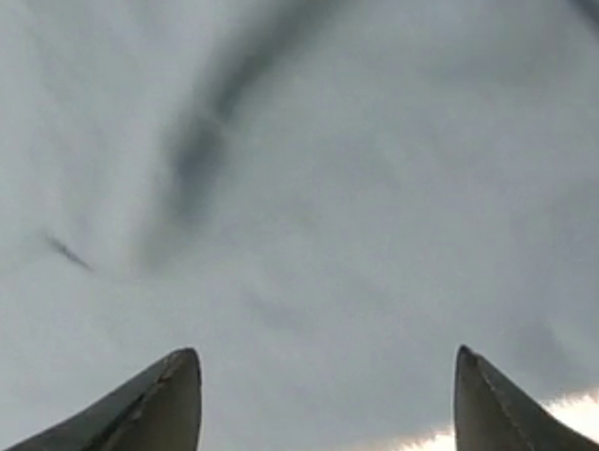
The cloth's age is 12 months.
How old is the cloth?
12 months.

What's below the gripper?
A creased, cloth-like surface.

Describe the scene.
A pale grey-blue, softly creased surface that looks like cloth fills most of the view. Two dark gripper fingers reach in from the bottom corners, with nothing held between them. A bright, fuzzy-edged patch shows at the lower right.

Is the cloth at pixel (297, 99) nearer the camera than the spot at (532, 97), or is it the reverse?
the spot at (532, 97)

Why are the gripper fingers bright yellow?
They aren't; they're dark.

